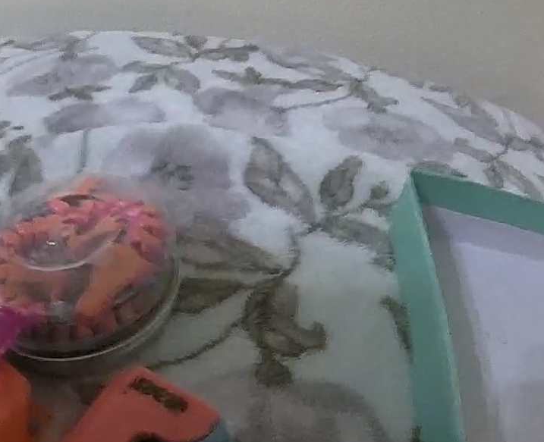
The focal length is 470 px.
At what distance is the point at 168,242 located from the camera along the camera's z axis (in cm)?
14.1

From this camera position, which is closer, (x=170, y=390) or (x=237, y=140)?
(x=170, y=390)

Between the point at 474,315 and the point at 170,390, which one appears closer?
the point at 170,390

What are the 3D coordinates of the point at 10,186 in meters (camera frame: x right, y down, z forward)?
(-0.120, -0.022, 0.197)

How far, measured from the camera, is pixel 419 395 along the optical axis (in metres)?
0.139

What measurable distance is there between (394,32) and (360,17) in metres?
0.028

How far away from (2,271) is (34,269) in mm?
11

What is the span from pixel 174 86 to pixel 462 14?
228 mm

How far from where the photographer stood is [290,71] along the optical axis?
0.310 metres

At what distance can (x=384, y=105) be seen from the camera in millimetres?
290

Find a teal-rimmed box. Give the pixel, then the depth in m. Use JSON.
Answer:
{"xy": [429, 308], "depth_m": 0.141}

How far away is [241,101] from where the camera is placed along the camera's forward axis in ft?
0.883

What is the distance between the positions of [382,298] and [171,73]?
0.201m

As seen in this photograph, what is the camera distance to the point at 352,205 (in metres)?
0.208

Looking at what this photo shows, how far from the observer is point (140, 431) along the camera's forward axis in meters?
0.100

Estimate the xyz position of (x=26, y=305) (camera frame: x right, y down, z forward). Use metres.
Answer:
(-0.070, 0.022, 0.119)

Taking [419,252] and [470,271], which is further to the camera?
[470,271]

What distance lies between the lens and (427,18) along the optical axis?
0.328 meters
